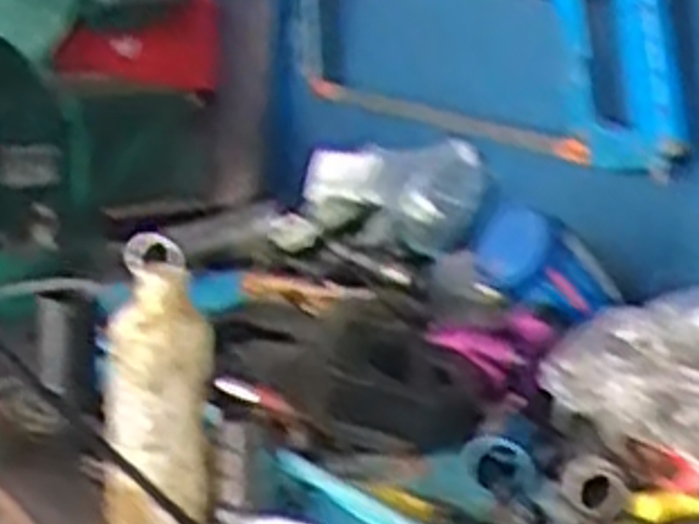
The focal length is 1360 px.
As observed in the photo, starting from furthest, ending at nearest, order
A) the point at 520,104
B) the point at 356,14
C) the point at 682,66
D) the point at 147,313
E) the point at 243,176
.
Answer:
the point at 243,176 → the point at 356,14 → the point at 520,104 → the point at 682,66 → the point at 147,313

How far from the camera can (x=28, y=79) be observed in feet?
2.96

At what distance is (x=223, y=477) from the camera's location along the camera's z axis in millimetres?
608

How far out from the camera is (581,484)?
0.61 metres

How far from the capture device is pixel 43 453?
25.66 inches

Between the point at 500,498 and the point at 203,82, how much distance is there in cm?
78.9

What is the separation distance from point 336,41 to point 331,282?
0.30 meters

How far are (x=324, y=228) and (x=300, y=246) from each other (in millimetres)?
22

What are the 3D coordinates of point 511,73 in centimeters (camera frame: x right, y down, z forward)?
(10.8, -12.6, 90.8)

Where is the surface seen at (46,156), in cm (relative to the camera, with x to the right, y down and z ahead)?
(-20.7, -7.2, 92.9)

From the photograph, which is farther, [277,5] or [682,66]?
[277,5]

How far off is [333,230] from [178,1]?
1.660 feet

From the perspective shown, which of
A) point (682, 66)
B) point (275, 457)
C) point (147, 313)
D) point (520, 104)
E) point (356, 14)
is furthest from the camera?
point (356, 14)

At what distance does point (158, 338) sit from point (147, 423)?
0.125 feet

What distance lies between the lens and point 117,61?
1243 millimetres

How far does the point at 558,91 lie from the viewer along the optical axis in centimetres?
85.8

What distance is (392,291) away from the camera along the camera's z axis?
83.8 centimetres

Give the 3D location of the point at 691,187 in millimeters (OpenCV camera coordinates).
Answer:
(198, -43, 788)

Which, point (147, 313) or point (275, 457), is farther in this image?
point (275, 457)

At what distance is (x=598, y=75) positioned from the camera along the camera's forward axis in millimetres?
827

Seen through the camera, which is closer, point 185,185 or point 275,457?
point 275,457

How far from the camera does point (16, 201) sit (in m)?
0.92

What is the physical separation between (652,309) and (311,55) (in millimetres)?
480
